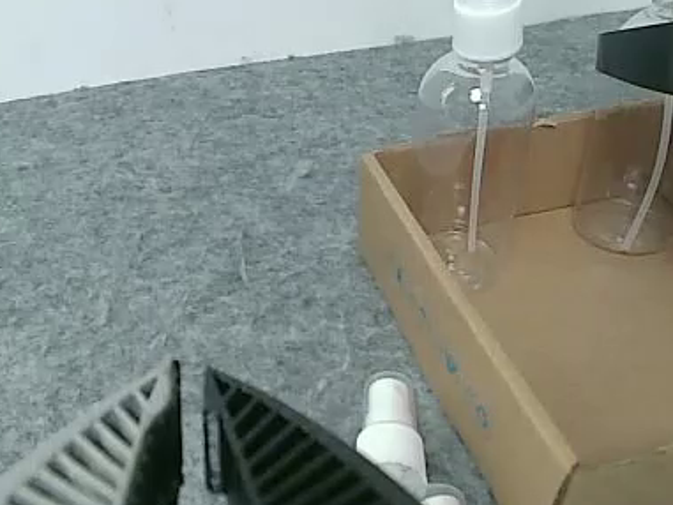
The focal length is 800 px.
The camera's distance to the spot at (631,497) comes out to 28 cm.
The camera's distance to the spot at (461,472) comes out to 33 cm.
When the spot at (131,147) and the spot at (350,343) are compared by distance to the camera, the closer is the spot at (350,343).
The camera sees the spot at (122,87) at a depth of 56 cm.
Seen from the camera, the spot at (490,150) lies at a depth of 37 cm.
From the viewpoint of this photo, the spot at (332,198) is 48 cm away.
